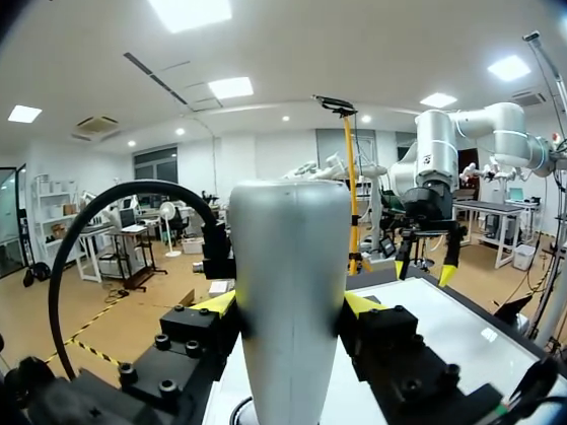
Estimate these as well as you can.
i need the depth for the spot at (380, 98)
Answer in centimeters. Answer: 325.4
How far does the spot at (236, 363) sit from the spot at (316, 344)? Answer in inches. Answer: 13.2
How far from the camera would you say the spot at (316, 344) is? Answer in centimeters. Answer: 8.6
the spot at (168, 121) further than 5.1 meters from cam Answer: No.
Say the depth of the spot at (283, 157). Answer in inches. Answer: 200.3
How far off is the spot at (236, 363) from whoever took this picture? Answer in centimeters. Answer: 31.9
